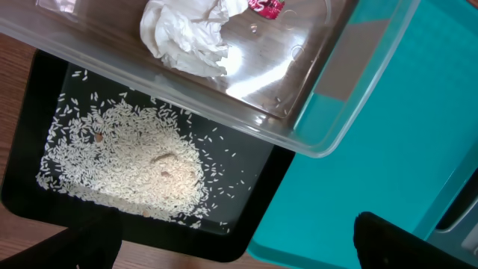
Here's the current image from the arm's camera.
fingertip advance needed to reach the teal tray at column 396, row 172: 23.0 centimeters
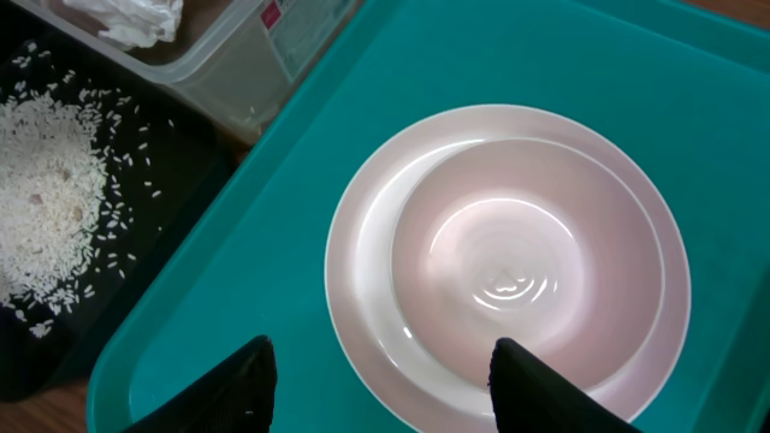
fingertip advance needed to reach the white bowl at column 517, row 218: 13.5 centimeters
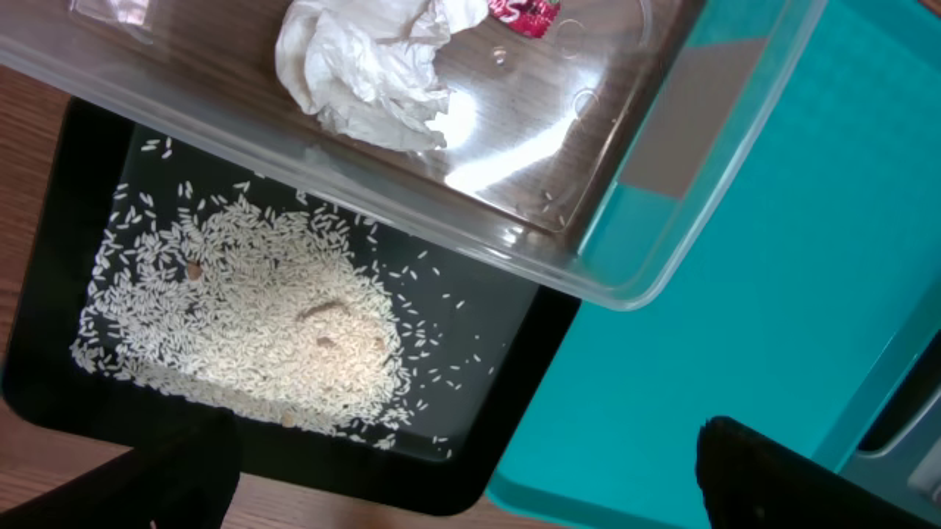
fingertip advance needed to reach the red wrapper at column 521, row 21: 21.9 centimeters
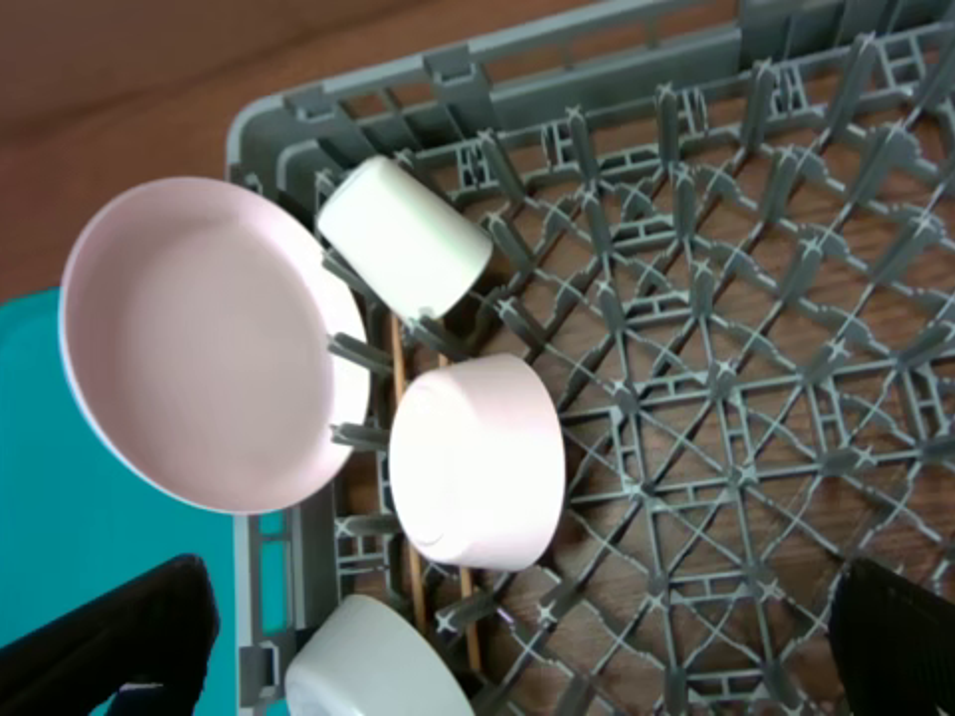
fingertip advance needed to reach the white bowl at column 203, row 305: 26.8 centimeters
